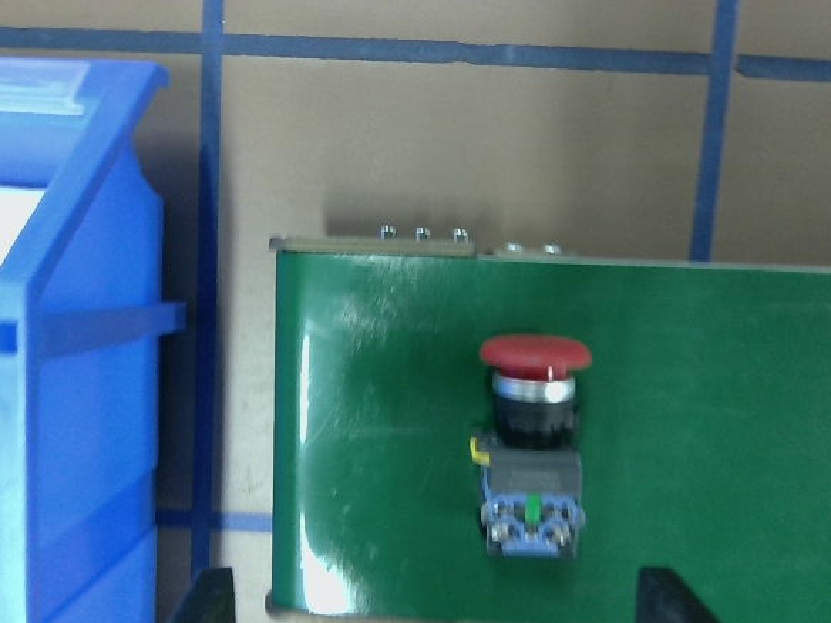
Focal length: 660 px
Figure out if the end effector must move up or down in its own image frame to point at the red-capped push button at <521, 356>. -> up
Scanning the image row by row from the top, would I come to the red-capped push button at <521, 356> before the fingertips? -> yes
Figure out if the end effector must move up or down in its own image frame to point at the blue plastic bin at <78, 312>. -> up
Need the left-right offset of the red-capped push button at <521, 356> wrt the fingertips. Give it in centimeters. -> 3.6 cm to the right
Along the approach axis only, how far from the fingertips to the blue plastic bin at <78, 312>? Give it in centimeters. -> ~7.2 cm
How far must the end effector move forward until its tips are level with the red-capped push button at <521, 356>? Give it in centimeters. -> ~9.3 cm
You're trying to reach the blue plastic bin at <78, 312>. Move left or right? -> left
